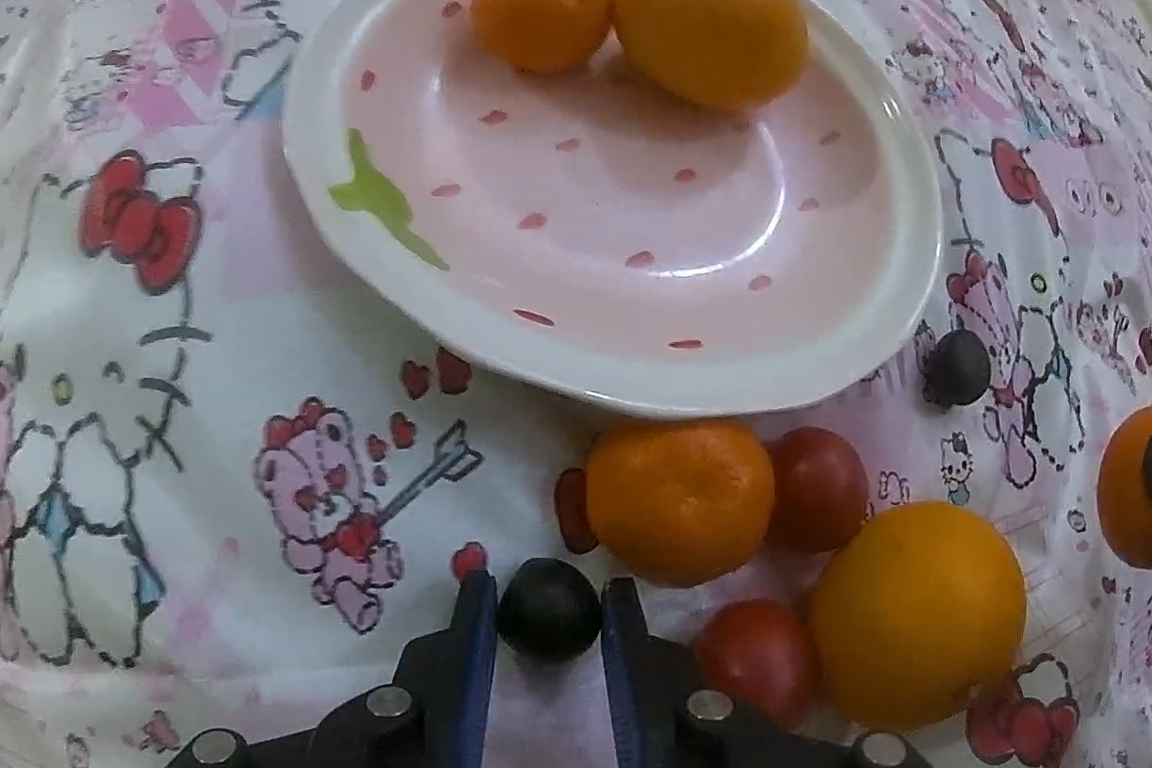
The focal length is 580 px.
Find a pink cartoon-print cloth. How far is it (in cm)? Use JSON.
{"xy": [119, 312], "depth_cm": 11.2}
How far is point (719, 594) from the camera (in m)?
0.140
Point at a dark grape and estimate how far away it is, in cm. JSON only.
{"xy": [547, 618], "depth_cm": 11.9}
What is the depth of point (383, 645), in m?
0.125
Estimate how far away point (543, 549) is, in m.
0.135
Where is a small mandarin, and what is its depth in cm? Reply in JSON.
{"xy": [537, 11], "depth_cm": 13.5}
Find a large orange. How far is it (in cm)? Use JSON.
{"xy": [713, 21], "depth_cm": 12.5}
